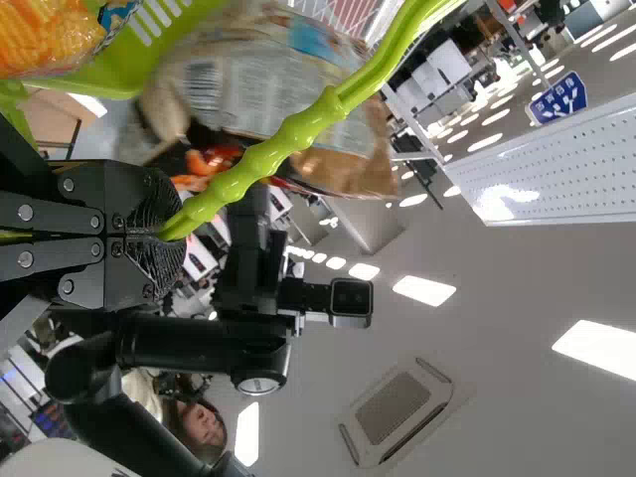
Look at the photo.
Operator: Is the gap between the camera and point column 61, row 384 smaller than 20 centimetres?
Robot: no
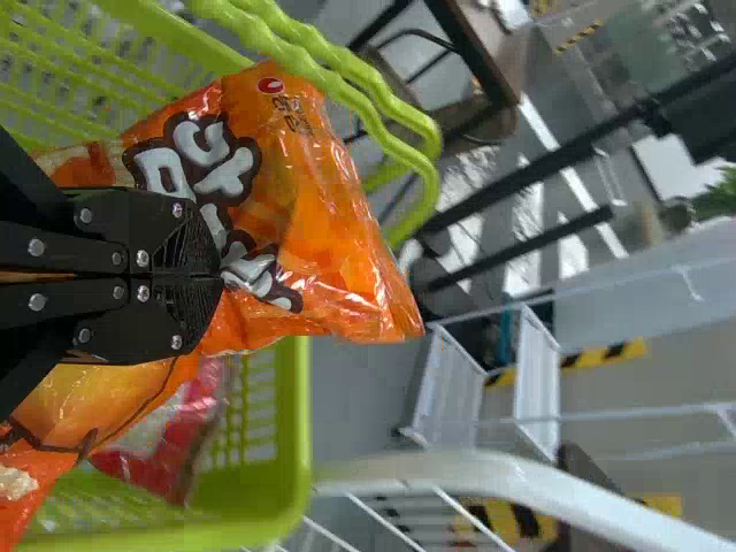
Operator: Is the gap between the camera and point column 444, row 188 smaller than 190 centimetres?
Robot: no
